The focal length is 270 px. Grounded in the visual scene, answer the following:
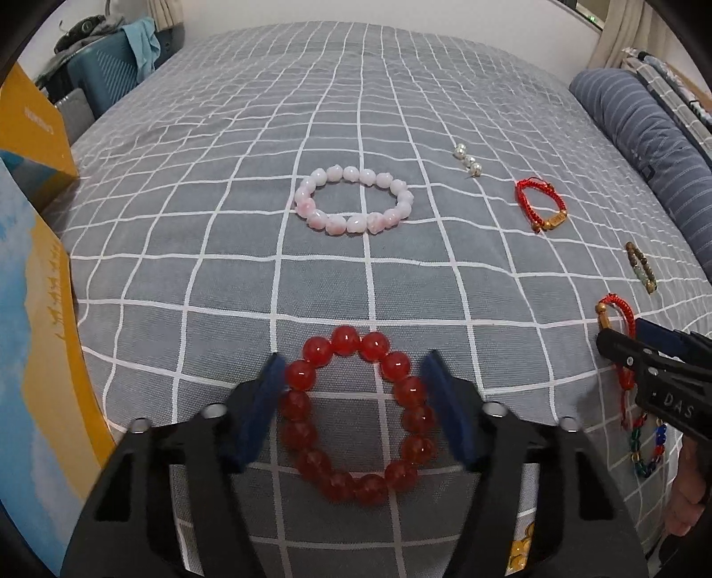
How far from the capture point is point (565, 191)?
0.22m

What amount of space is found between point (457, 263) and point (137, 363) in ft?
0.61

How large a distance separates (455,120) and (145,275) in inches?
14.42

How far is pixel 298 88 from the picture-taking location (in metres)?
0.32

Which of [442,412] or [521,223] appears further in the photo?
[521,223]

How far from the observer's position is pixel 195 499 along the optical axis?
0.04 metres

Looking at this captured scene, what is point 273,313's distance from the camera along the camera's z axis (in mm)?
130

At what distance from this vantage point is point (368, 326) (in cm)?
13.0

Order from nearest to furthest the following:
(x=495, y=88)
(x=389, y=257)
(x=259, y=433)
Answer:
(x=259, y=433)
(x=389, y=257)
(x=495, y=88)

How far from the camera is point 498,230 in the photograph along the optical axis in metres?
0.17

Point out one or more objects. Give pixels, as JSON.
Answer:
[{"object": "pink bead bracelet", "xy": [353, 202]}, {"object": "red bead bracelet", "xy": [356, 418]}]

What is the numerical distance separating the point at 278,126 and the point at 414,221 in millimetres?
189

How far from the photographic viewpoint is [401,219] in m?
0.17

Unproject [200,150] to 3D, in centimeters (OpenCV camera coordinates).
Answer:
(-15.1, -14.0, 21.4)

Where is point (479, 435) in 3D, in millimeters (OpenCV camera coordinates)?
(37, 42, 66)

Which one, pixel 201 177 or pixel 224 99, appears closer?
pixel 201 177

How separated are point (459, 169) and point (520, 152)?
5.53 inches

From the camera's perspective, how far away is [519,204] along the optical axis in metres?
0.19
